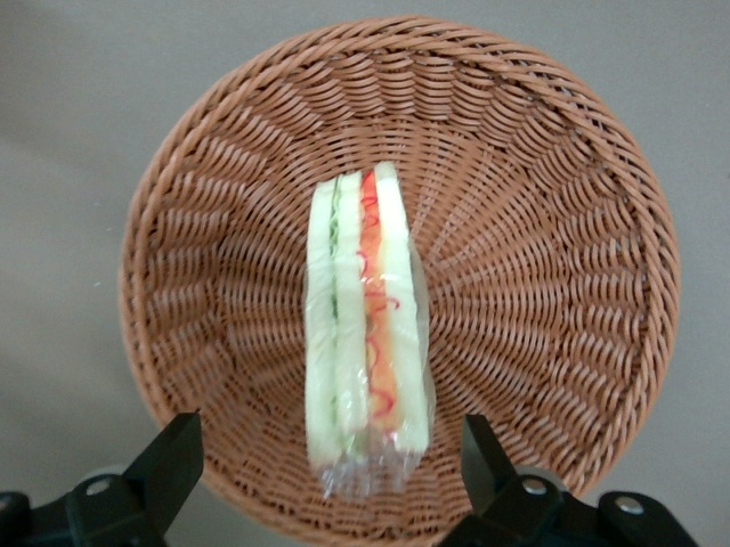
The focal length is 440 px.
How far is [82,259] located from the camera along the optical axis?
291mm

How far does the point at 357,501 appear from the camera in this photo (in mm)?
277

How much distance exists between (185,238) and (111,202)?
7.3 cm

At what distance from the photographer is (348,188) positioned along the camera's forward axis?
208 mm

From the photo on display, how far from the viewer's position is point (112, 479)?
10.8 cm

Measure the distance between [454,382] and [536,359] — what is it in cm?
5.3

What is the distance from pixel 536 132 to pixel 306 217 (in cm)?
13.6

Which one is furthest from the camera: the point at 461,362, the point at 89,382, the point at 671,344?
the point at 89,382

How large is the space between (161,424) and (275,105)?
0.617ft

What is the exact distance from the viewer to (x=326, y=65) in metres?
0.218

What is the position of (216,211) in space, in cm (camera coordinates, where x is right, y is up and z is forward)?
(-9.0, 4.0, 26.0)

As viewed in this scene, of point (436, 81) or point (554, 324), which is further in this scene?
point (554, 324)

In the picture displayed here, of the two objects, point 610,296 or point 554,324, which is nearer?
point 610,296

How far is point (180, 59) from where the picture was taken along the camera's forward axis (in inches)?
10.45

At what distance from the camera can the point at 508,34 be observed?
0.256m

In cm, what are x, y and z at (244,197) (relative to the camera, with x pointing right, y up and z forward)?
(-7.5, 5.0, 26.8)

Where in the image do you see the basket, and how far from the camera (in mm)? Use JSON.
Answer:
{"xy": [536, 218], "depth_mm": 259}

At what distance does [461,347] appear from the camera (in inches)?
10.91
